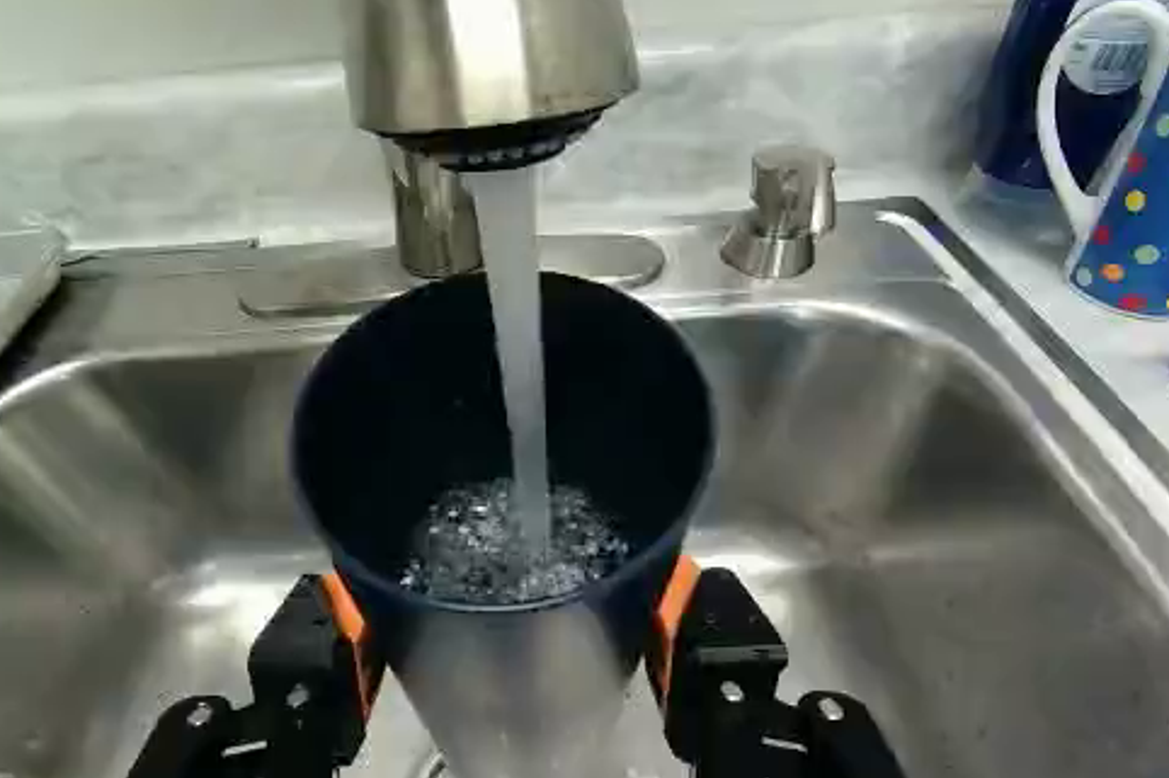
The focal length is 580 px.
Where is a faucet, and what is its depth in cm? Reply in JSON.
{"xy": [491, 42], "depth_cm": 9.2}
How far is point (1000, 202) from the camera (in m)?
0.348
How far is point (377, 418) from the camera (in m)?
0.135
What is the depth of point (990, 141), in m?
0.340
